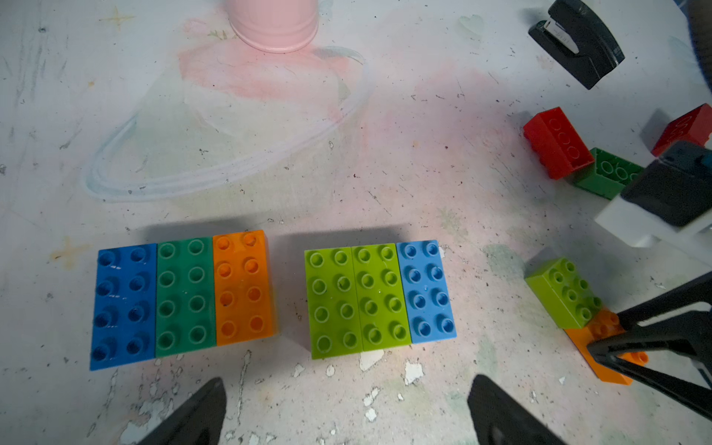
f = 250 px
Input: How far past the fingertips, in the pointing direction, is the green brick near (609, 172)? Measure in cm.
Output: 18.2
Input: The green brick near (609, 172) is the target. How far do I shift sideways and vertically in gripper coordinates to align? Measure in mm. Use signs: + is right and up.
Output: [256, 31]
